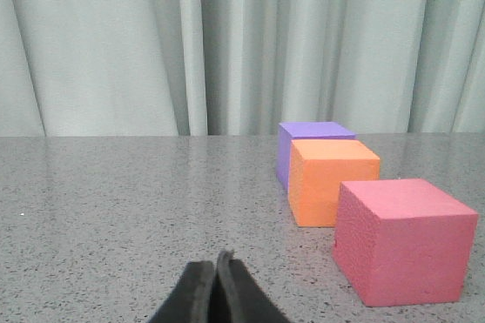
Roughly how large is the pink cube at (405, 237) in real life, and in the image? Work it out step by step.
True size ≈ 8.2 cm
Edges: (405, 179), (405, 304)
Size in pixels = 304 − 179 = 125 px
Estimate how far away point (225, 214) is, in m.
0.380
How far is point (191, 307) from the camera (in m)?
0.090
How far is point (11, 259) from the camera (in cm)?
31.3
